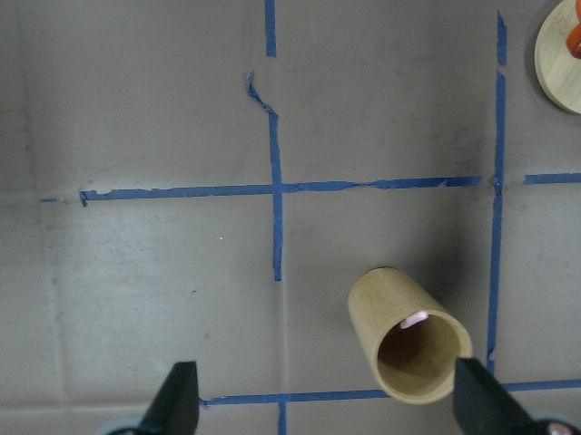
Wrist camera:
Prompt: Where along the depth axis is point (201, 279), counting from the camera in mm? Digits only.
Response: 454

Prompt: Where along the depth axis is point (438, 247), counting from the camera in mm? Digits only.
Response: 454

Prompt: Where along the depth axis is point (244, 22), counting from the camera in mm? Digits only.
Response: 418

